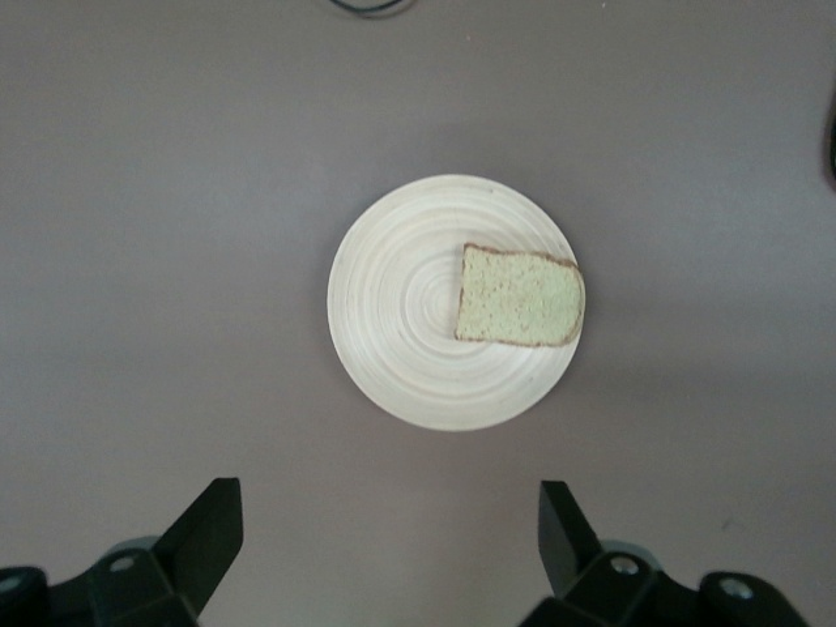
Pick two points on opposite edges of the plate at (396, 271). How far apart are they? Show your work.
Real size ≈ 30.7 cm
Edges: (445, 175), (459, 431)
Size in the image = √((459 − 445)² + (431 − 175)²) = 256 px
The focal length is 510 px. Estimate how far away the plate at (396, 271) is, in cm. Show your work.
Distance = focal length × real size / size in the image = 510 × 30.7 / 256 = 61.2 cm
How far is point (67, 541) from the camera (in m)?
0.728
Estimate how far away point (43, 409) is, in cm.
70.2
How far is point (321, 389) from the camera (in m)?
0.668
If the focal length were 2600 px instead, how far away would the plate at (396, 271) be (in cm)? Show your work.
Distance = focal length × real size / size in the image = 2600 × 30.7 / 256 = 311.8 cm
